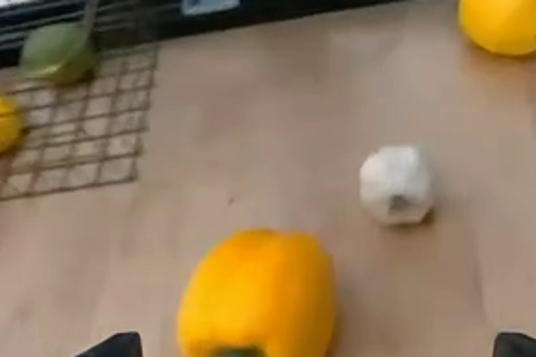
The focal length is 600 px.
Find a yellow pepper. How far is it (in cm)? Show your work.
Location: (257, 298)
Endpoints: (203, 261), (324, 356)
Apparent span = √((324 − 203)² + (356 − 261)²) = 154 px
True span ≈ 7.6 cm
Depth = focal length × true span ÷ apparent span = 600 × 7.6 ÷ 154 = 29.6 cm
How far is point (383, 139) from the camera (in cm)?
40.6
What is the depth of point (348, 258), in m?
0.36
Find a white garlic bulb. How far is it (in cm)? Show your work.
Location: (394, 171)
Endpoints: (397, 147), (397, 224)
Apparent span = 224 − 147 = 77 px
True span ≈ 4.5 cm
Depth = focal length × true span ÷ apparent span = 600 × 4.5 ÷ 77 = 35.1 cm
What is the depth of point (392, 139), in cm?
40.4
